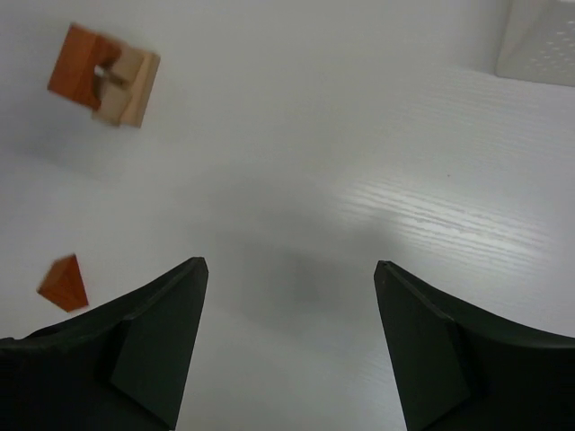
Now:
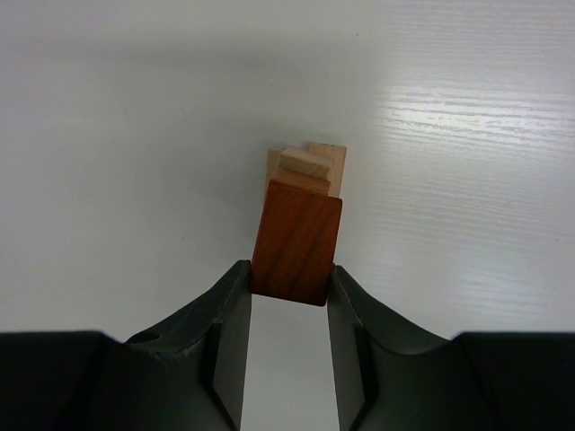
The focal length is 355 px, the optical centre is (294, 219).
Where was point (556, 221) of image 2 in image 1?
[278, 116]
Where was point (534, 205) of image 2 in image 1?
[265, 104]
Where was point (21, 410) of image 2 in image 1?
on the gripper
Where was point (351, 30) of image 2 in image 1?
out of view
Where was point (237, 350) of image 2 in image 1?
on the gripper
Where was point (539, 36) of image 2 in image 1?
out of view
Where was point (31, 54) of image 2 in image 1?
out of view
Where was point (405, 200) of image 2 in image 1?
[188, 94]
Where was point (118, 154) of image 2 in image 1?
[28, 49]
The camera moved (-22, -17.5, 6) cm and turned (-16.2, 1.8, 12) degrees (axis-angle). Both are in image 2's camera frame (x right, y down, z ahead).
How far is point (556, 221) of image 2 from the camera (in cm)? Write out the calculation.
In image 1: (278, 116)
Lens distortion: small
Without the rotation = (278, 116) rotated by (16.2, -1.8, -12) degrees = (228, 2)
Disparity in x = 228 - 556 = -328 px
Pixels from centre = 228 - 294 = -66 px
Depth = (focal length × move right - pixels from centre × move ahead) / disparity = (355 × (-22) - (-66) × 6) / (-328) = (-7810 - (-396)) / (-328) = -7414 / (-328) = 22.6 cm
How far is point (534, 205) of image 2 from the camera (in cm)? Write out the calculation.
In image 1: (265, 104)
Lens distortion: small
Without the rotation = (265, 104) rotated by (16.2, -1.8, -12) degrees = (210, -10)
Disparity in x = 210 - 534 = -324 px
Pixels from centre = 210 - 294 = -84 px
Depth = (focal length × move right - pixels from centre × move ahead) / disparity = (355 × (-22) - (-84) × 6) / (-324) = (-7810 - (-504)) / (-324) = -7306 / (-324) = 22.5 cm
